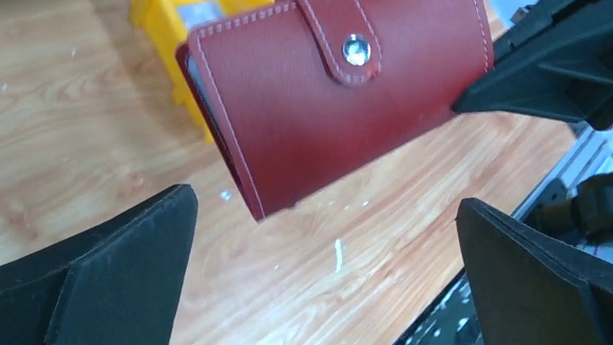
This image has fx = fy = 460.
Q: Would you say the card holder at (x=345, y=85) is less than 0.02 meters from the gripper's fingertips?
A. No
B. Yes
A: A
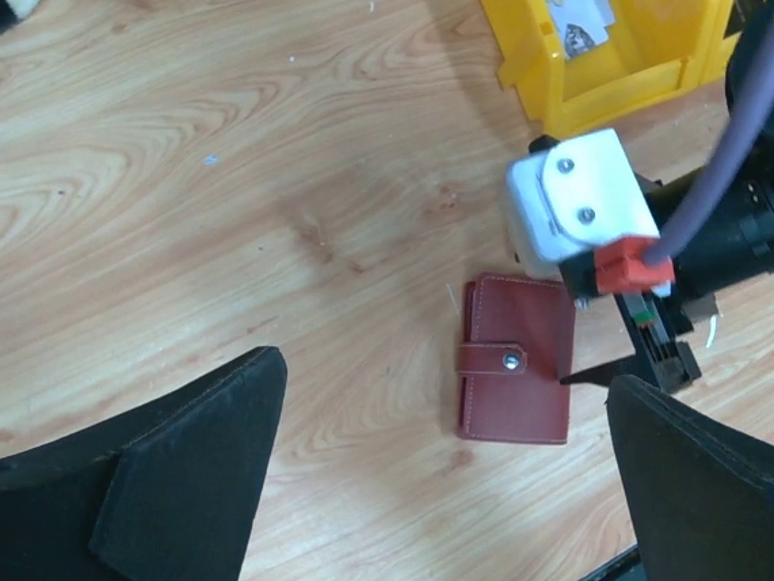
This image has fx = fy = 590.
Q: Would you say the card holder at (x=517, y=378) is less than 0.1 meters from the gripper's fingertips?
A. No
B. Yes
A: A
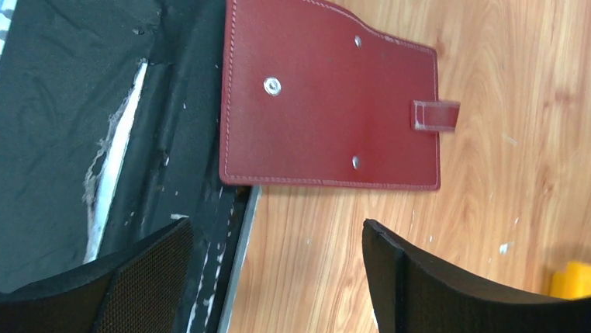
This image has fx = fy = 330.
Q: Would you say the black rail at (x=50, y=101) is less than 0.093 meters from the gripper's fingertips?
A. No
B. Yes
A: A
